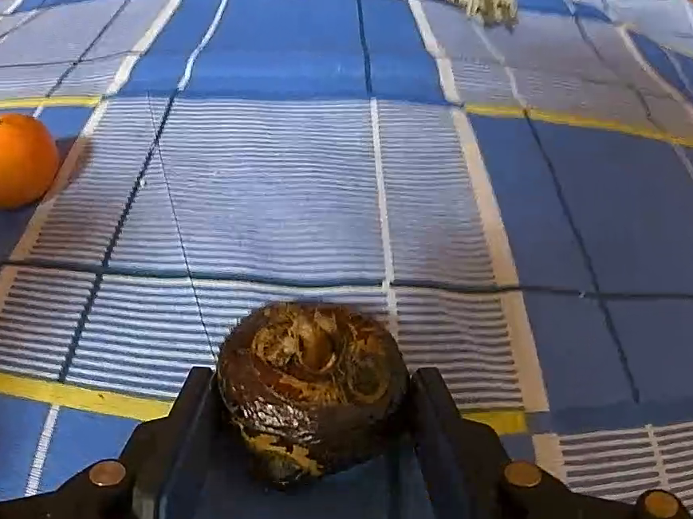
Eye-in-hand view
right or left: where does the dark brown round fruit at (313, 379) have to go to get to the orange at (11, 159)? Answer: left
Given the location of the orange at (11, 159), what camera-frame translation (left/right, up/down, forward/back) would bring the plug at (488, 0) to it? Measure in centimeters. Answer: left by 23.2, down by 13.5, back by 13.0
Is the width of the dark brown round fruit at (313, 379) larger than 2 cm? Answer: Yes.
